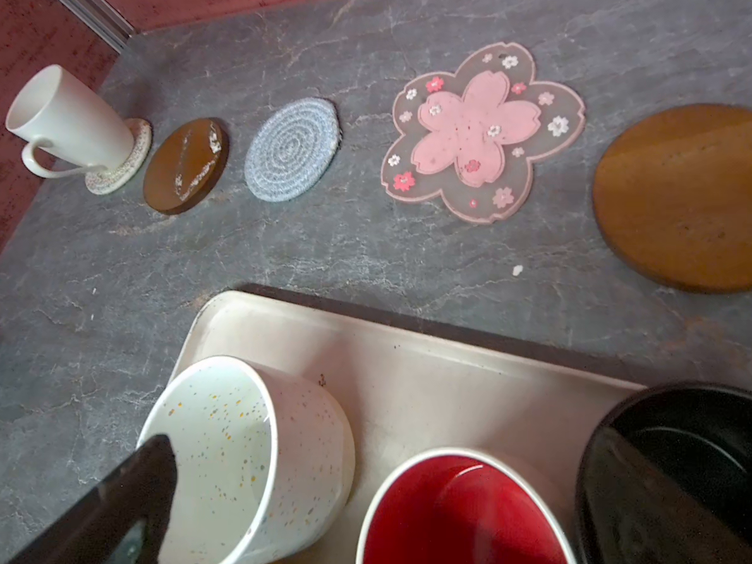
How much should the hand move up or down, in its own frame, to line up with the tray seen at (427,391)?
down: 0.117 m
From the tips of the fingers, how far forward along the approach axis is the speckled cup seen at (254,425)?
about 0.138 m
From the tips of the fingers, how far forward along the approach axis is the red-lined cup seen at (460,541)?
about 0.064 m
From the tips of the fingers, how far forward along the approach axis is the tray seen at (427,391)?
about 0.130 m
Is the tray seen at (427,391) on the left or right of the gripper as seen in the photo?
right
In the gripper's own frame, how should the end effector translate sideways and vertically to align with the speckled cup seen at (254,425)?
left: 0.083 m / down: 0.157 m
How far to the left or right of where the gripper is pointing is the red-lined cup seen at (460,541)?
right: 0.043 m
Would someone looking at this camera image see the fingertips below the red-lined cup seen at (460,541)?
no
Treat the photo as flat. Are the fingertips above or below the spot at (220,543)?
above
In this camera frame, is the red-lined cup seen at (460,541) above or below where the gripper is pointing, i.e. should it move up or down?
down
